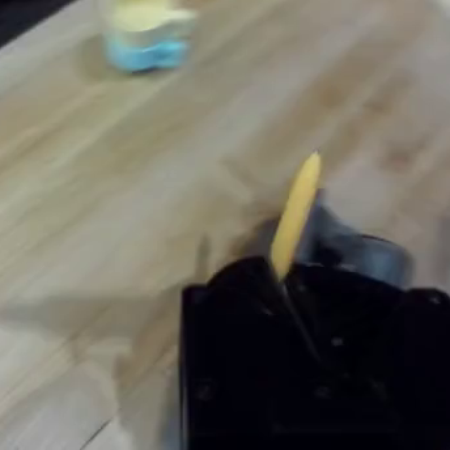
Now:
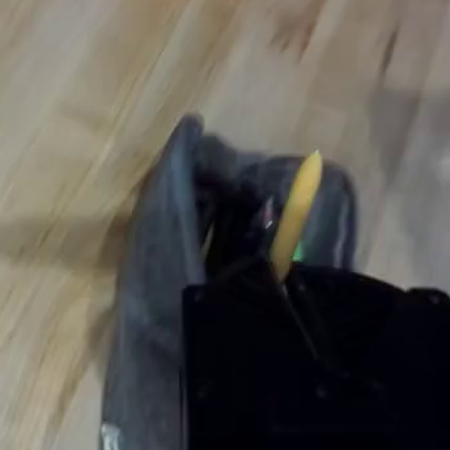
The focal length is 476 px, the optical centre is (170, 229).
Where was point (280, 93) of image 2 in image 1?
[376, 197]
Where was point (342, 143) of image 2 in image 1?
[410, 242]
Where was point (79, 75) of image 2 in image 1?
[245, 142]
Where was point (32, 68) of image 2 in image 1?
[217, 128]
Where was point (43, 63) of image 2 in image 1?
[225, 127]
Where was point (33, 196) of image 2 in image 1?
[194, 207]
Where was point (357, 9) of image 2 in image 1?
[447, 159]
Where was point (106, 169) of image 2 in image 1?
[245, 206]
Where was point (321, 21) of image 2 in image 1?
[418, 159]
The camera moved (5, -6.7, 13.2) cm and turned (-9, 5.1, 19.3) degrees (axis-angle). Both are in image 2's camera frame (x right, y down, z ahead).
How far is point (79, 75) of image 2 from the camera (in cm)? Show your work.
In image 1: (245, 142)
Lens distortion: small
Without the rotation = (245, 142) rotated by (9, -5.1, -19.3) degrees = (158, 50)
Shift in x = 158 − 79 = 79 px
Pixels from centre = 158 − 170 = -12 px
Depth = (focal length × move right − pixels from centre × move ahead) ÷ shift = (476 × 5 − (-12) × 13.2) ÷ 79 = (2380 − (-158.4)) ÷ 79 = 2538.4 ÷ 79 = 32.1 cm
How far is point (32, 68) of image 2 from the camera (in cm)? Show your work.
In image 1: (217, 128)
Lens distortion: small
Without the rotation = (217, 128) rotated by (9, -5.1, -19.3) degrees = (126, 45)
Shift in x = 126 − 32 = 94 px
Pixels from centre = 126 − 170 = -44 px
Depth = (focal length × move right − pixels from centre × move ahead) ÷ shift = (476 × 5 − (-44) × 13.2) ÷ 94 = (2380 − (-580.8)) ÷ 94 = 2960.8 ÷ 94 = 31.5 cm
